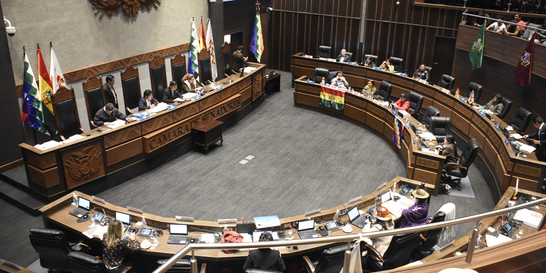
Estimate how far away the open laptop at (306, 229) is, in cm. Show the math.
Edge pixels: (297, 229), (315, 226)
Real size ≈ 22.6 cm
Apparent size = √((315 − 297)² + (229 − 226)²) = 18 px
Focal length ≈ 420 px
Depth = focal length × real size ÷ apparent size = 420 × 22.6 ÷ 18 = 527.3 cm
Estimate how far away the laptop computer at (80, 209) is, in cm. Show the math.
Edge pixels: (86, 199), (76, 217)
Real size ≈ 26.3 cm
Apparent size = √((86 − 76)² + (217 − 199)²) = 21 px
Depth = focal length × real size ÷ apparent size = 420 × 26.3 ÷ 21 = 526.0 cm
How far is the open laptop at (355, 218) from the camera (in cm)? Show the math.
Edge pixels: (350, 210), (363, 227)
Real size ≈ 28.5 cm
Apparent size = √((363 − 350)² + (227 − 210)²) = 21 px
Depth = focal length × real size ÷ apparent size = 420 × 28.5 ÷ 21 = 570.0 cm
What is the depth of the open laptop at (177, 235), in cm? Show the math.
Edge pixels: (168, 237), (187, 237)
Real size ≈ 23.2 cm
Apparent size = 187 − 168 = 19 px
Depth = focal length × real size ÷ apparent size = 420 × 23.2 ÷ 19 = 512.8 cm
